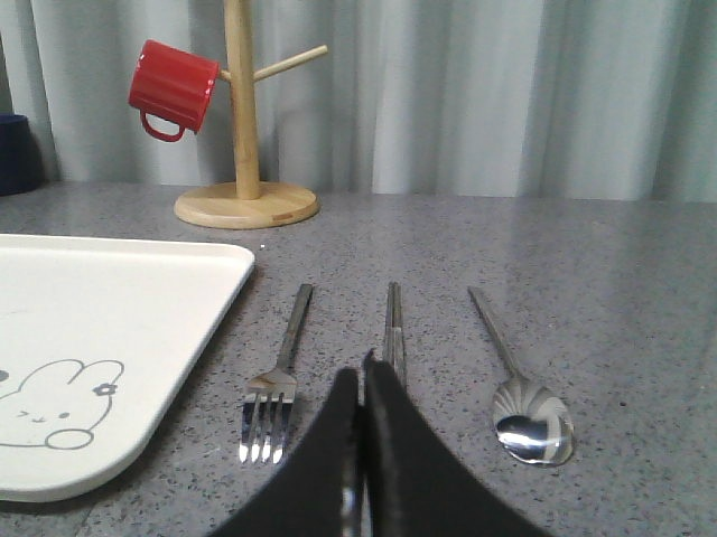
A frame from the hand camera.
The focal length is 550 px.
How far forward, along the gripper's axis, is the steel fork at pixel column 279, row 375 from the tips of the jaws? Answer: 14.0 cm
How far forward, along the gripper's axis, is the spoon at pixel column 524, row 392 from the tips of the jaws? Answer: 15.1 cm
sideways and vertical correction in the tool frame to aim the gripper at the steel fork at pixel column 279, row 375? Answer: left 4.2 cm and down 8.2 cm
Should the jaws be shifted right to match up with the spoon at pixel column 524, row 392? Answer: yep
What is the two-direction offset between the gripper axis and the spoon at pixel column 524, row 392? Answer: right 8.5 cm and down 9.9 cm
